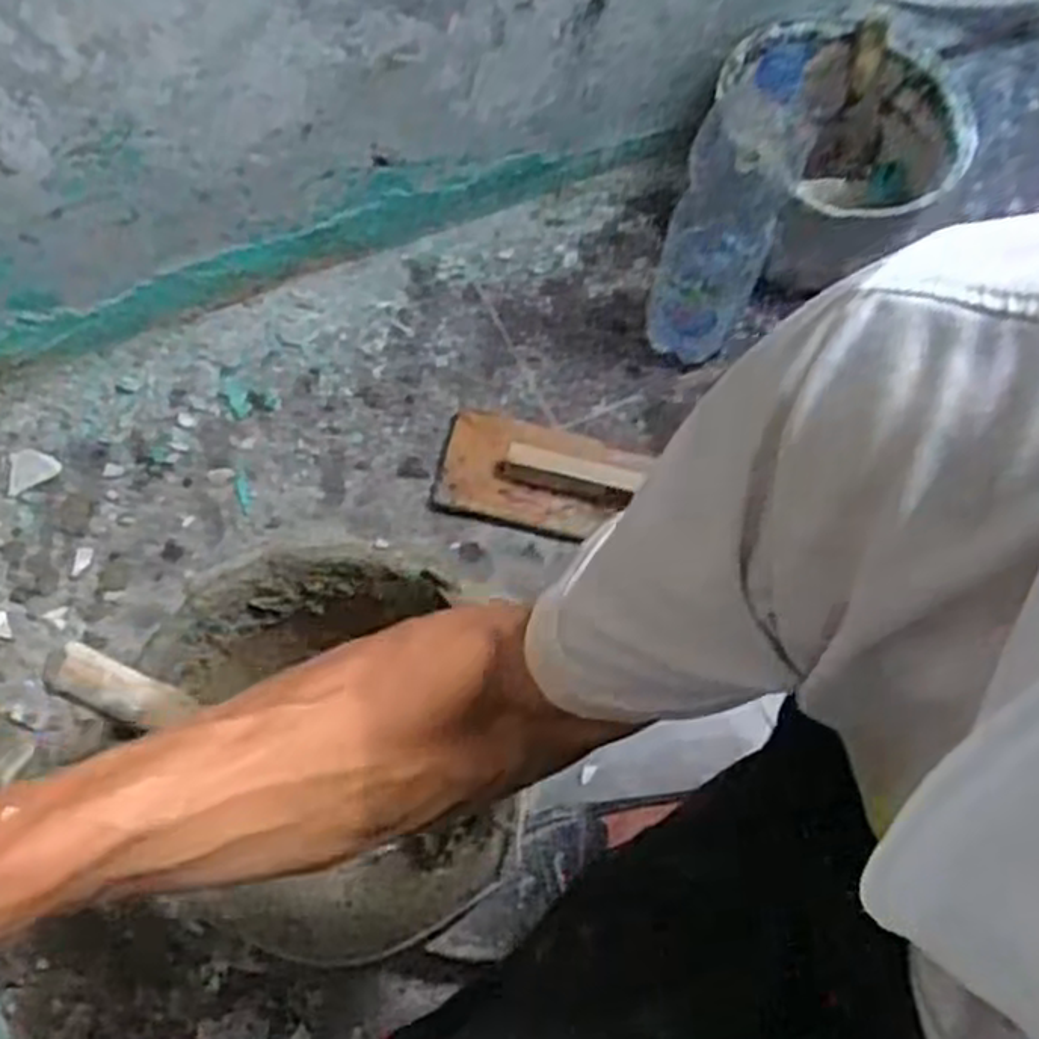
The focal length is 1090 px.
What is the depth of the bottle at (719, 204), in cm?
92.2
